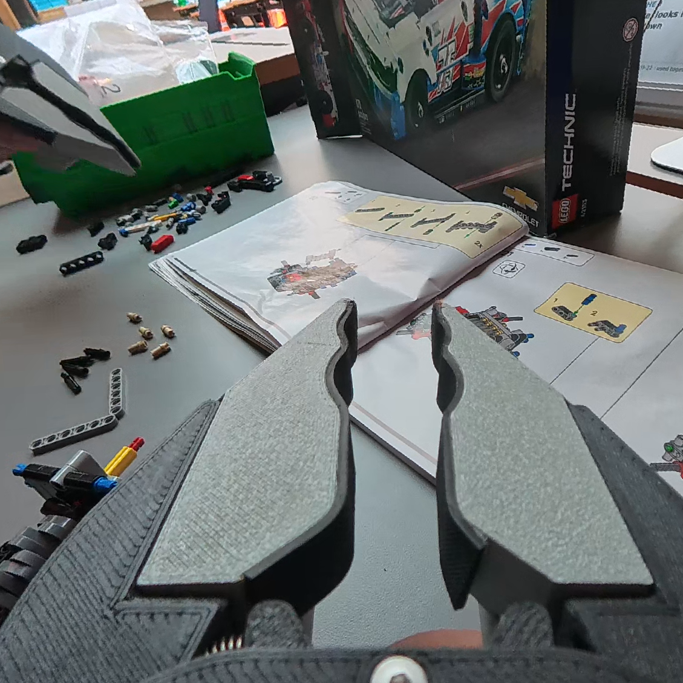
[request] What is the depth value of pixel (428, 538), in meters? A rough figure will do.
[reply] 0.18
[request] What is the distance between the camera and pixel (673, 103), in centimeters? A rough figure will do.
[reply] 28
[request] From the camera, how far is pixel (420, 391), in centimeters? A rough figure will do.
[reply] 24
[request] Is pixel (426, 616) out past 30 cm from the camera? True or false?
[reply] False.
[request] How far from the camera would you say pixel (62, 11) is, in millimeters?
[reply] 4536
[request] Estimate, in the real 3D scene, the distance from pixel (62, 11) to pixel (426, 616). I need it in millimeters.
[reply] 5742
